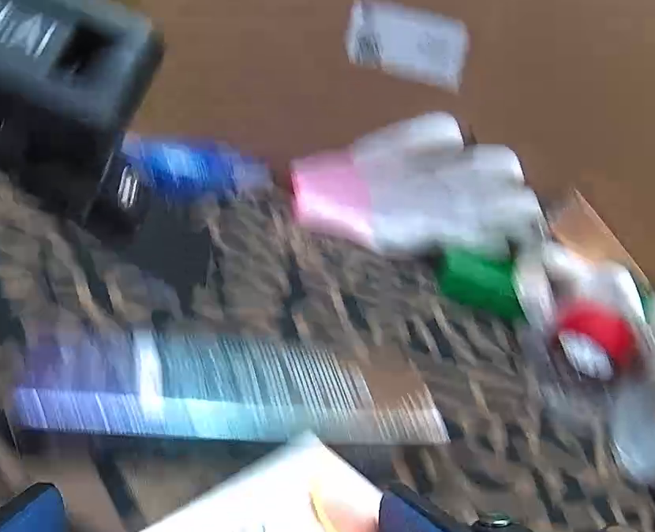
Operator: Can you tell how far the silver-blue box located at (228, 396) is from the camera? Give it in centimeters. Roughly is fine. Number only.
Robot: 17
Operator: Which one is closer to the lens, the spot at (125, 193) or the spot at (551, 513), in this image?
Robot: spot at (125, 193)
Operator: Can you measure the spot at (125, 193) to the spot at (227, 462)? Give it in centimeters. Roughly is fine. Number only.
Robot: 11
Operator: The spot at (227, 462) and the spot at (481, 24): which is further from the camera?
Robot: spot at (481, 24)
